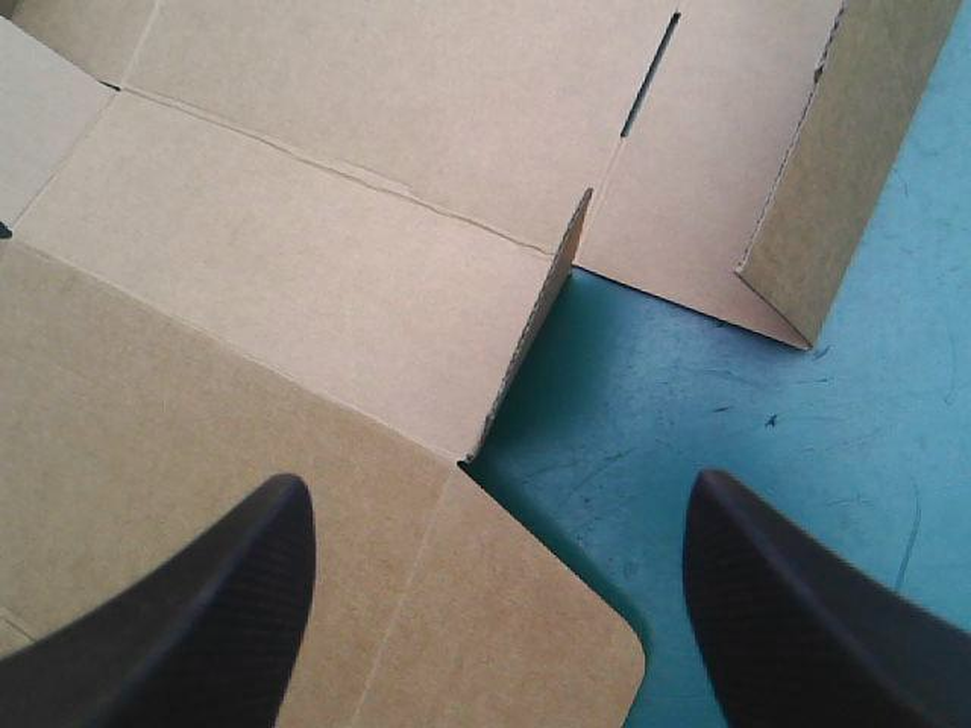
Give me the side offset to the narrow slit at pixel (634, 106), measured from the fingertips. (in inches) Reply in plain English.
For the narrow slit at pixel (634, 106): 2.6 inches to the right.
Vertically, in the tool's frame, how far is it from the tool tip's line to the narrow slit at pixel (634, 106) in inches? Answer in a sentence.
Go 1.9 inches up.
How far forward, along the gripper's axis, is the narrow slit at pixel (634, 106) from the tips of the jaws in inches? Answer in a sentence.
The narrow slit at pixel (634, 106) is 9.6 inches ahead.
